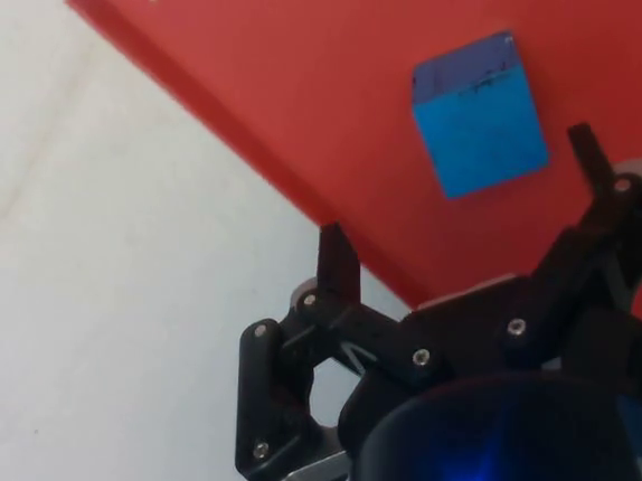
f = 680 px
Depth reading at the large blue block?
Approximately 11.7 inches.
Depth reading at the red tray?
Approximately 13.9 inches.
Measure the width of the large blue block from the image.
Approximately 1.9 inches.
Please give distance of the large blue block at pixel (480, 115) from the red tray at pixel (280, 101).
Approximately 4.4 inches.
